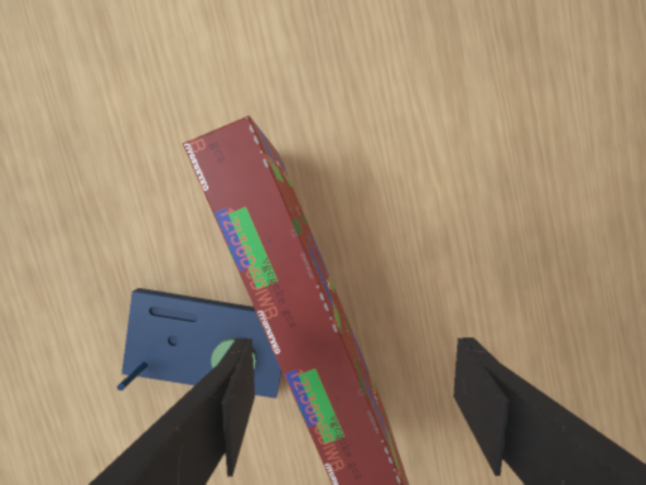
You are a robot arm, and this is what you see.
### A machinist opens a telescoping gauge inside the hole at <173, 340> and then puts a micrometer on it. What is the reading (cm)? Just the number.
0.8

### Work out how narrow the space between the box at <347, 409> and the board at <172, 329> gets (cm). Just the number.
0.7

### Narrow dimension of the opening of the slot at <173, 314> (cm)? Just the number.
0.7

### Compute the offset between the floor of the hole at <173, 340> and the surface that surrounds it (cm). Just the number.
0.4

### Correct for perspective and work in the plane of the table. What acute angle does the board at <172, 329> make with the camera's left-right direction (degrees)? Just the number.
10

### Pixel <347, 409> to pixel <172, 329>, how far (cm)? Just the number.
16.2

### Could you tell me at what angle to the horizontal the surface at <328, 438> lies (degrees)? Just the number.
0

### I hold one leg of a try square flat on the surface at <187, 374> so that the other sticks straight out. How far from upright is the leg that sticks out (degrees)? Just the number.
0

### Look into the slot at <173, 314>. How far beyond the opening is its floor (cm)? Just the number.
0.4

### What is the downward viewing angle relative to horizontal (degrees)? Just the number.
84

